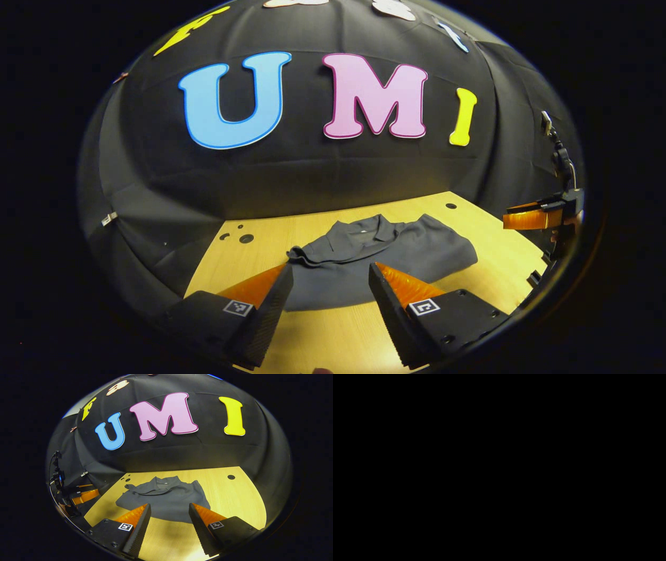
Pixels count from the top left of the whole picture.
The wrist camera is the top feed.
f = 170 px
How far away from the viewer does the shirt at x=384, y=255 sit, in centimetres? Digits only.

39.5

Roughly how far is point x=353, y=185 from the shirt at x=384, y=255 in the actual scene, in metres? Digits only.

0.302

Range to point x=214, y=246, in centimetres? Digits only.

45.1

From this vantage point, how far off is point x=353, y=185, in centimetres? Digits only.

60.4

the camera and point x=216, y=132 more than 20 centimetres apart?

yep

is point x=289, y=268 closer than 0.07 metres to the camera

nope

